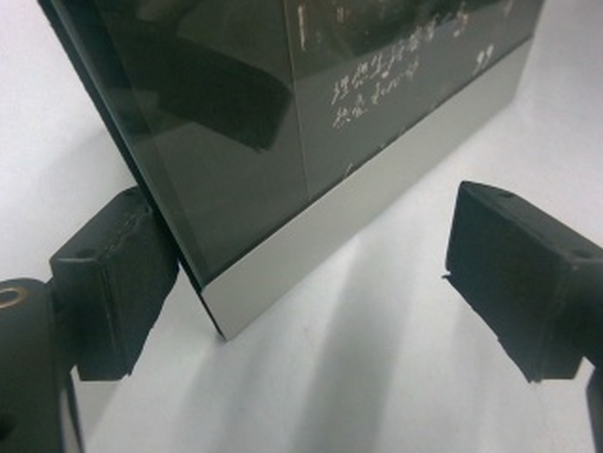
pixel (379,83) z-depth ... 0.112 metres
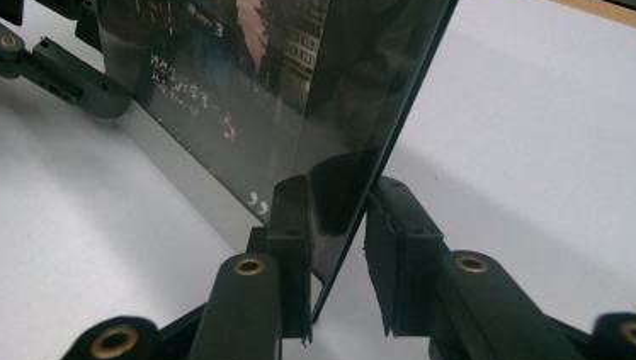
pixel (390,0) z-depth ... 0.065 metres
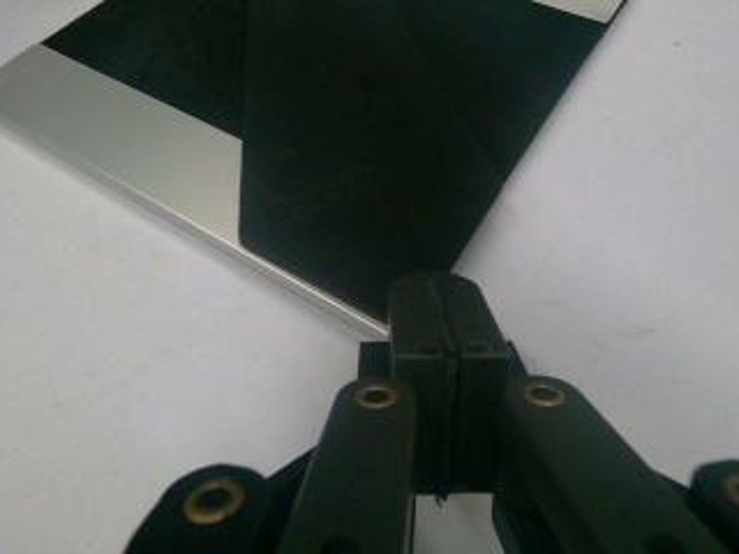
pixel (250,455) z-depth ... 0.104 metres
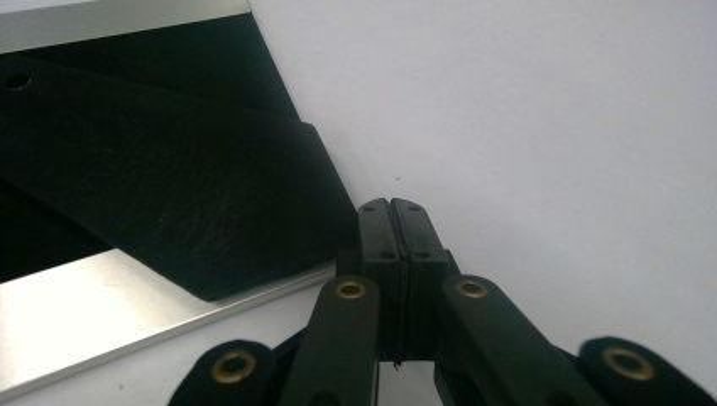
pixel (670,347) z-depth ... 0.111 metres
